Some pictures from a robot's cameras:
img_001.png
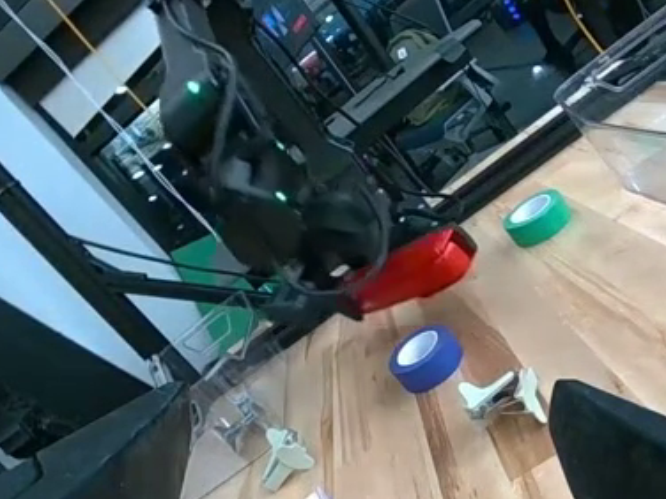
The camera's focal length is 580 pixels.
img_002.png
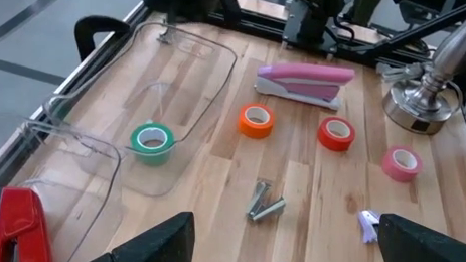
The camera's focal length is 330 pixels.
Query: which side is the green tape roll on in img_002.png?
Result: Left
